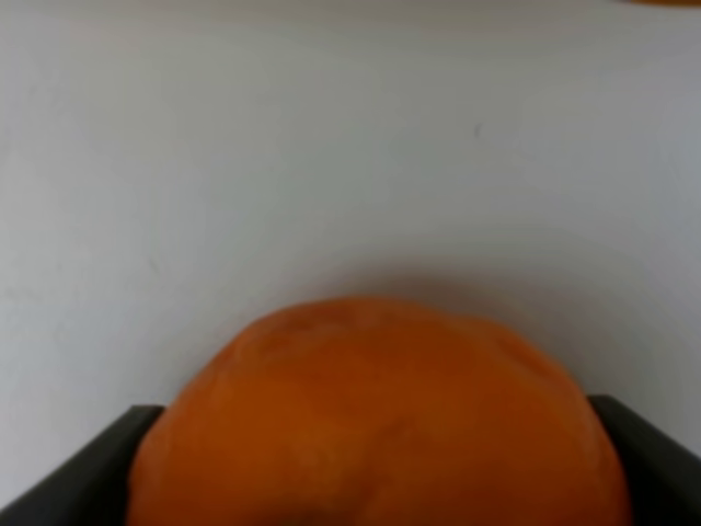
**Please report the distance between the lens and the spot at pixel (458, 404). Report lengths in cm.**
9.1 cm

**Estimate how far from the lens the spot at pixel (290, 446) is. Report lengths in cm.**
8.9 cm

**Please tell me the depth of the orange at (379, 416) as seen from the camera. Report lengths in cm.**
9.0 cm

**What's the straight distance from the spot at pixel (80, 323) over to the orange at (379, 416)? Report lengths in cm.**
7.6 cm

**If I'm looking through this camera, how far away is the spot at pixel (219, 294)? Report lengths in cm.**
13.6 cm

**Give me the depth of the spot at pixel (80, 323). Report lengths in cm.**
13.7 cm

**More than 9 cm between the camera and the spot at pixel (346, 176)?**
yes

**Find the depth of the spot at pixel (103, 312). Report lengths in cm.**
13.6 cm

